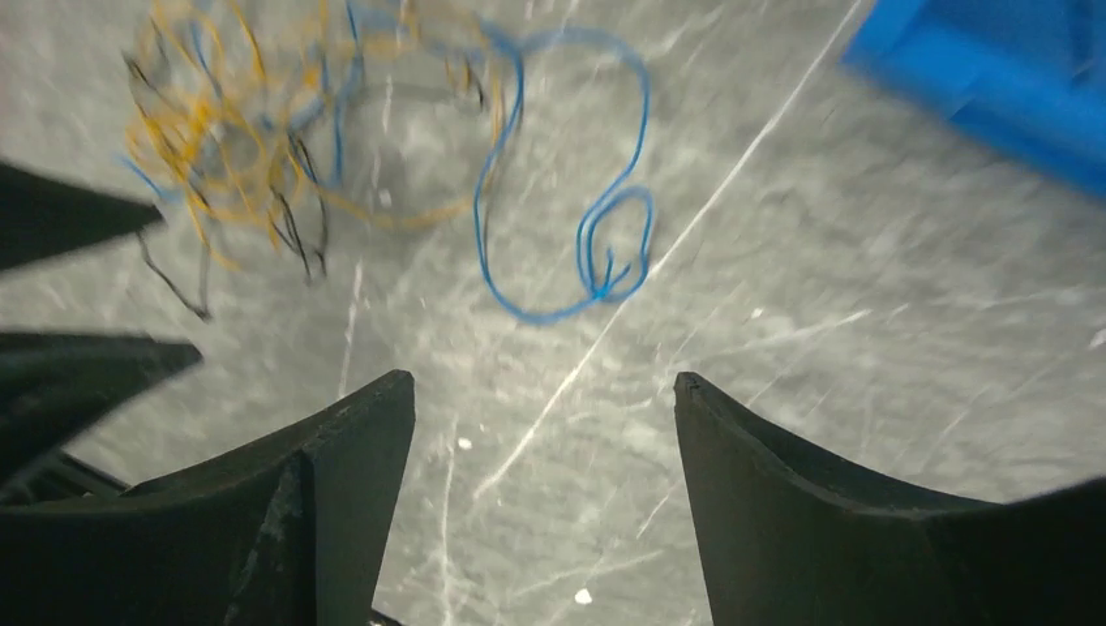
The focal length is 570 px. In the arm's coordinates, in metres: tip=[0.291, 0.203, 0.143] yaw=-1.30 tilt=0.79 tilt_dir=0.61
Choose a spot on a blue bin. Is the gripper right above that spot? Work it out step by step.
Blue bin: at (989, 59)
Spot straight below the gripper: (642, 312)
Offset right in the picture: about 0.118 m
Offset up in the picture: about 0.092 m
Picture right, in the arm's axes = (cos(yaw), sin(yaw)) = (cos(-1.30), sin(-1.30)) = (0.267, -0.964)
Picture up, in the arm's axes = (-sin(yaw), cos(yaw)) = (0.964, 0.267)
Move = offset right * picture right + offset up * picture up = 0.118 * (0.267, -0.964) + 0.092 * (0.964, 0.267) = (0.120, -0.089) m
Target = tip + move = (0.291, 0.203) + (0.120, -0.089) = (0.411, 0.114) m
Distance to move = sqrt(0.120^2 + (-0.089)^2) = 0.149 m
Lined up (within 0.02 m)? 0.149 >= 0.02, so no
